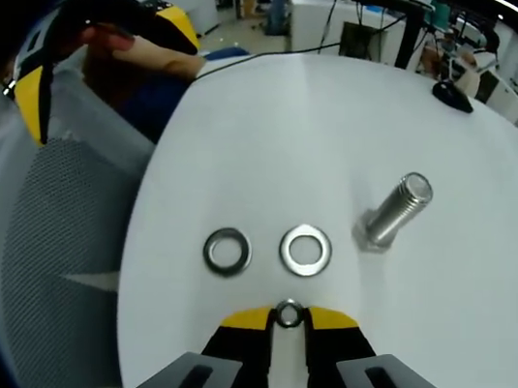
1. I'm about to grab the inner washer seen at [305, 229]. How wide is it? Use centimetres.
3.6 centimetres
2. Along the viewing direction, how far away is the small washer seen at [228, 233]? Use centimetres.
14.5 centimetres
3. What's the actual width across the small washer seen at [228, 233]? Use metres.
0.034 metres
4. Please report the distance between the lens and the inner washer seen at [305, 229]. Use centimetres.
14.5 centimetres
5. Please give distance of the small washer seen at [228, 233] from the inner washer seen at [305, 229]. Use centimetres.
5.6 centimetres
